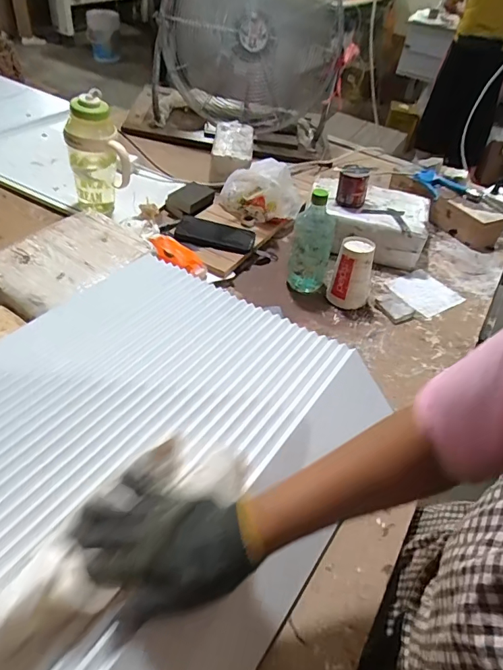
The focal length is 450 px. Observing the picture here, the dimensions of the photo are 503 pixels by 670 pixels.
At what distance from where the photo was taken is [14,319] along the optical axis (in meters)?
0.706

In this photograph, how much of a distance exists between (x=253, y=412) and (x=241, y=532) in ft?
0.602

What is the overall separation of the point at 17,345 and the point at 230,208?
600mm

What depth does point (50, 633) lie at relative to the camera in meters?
0.385

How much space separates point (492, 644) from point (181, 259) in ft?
2.543

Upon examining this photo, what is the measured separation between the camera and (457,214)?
1.105 m

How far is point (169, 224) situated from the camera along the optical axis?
1058mm

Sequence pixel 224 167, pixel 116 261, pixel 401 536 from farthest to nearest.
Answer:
pixel 224 167
pixel 116 261
pixel 401 536

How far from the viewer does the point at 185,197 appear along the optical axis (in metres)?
1.155

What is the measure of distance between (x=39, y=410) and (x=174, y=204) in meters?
0.677

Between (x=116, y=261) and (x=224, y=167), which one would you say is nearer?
(x=116, y=261)

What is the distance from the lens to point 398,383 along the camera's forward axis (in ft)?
2.540

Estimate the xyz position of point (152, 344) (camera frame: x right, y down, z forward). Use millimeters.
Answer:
(-144, 13, 660)

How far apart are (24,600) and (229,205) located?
890 mm

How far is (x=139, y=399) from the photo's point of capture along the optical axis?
22.71 inches

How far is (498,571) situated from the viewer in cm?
22.5

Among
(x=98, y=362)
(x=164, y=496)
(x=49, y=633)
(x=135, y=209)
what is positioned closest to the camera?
(x=49, y=633)

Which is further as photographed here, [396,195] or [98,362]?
[396,195]

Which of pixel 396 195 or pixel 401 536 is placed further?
pixel 396 195

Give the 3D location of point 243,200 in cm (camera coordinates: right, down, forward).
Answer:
(-1.8, -30.6, 103.0)

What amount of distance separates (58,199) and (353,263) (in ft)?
2.237

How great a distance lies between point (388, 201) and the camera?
104.3cm

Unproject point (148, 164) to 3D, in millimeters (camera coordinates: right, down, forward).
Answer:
(-268, -441, 1174)
